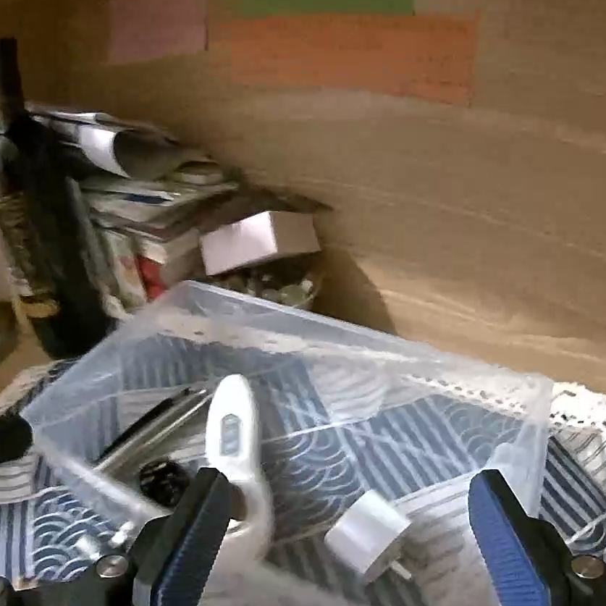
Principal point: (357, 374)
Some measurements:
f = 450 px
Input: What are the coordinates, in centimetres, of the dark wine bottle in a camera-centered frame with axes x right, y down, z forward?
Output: -24.5, -14.1, 25.4
